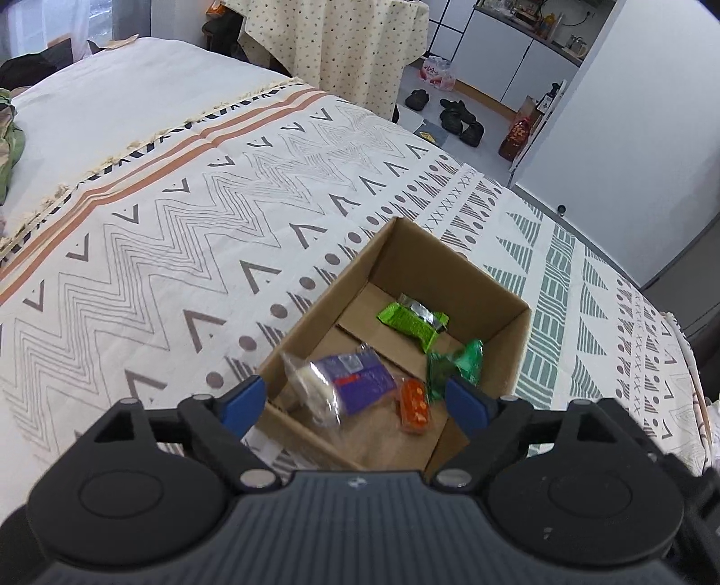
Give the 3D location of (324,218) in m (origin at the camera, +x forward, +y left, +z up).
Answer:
(0.409, 0.039, 0.102)

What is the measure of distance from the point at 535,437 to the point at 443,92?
2.524 meters

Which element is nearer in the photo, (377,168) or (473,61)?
(377,168)

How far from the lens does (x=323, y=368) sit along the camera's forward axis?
201mm

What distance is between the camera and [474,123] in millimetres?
1611

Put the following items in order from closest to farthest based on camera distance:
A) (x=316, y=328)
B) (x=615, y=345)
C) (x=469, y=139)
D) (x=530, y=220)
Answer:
1. (x=316, y=328)
2. (x=615, y=345)
3. (x=530, y=220)
4. (x=469, y=139)

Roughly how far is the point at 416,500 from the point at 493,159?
1900 millimetres

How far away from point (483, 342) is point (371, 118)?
0.505 m

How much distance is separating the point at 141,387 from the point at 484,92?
109.47 inches

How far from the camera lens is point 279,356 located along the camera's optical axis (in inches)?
7.69

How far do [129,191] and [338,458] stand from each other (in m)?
0.420

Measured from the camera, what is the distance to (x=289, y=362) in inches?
7.66

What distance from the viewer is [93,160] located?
0.370 metres

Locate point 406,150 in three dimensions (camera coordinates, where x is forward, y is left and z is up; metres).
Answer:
(0.568, -0.091, 0.275)

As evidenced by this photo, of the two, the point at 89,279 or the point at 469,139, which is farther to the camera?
the point at 469,139

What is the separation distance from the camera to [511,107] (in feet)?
6.726

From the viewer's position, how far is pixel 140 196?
359 millimetres

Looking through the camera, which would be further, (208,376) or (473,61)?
(473,61)

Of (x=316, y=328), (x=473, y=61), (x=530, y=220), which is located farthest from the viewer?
(x=473, y=61)

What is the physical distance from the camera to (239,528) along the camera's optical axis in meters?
0.044

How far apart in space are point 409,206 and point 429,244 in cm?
21.0

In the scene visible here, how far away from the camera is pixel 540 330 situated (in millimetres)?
400

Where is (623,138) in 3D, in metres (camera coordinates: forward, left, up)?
(0.944, -1.124, 0.679)
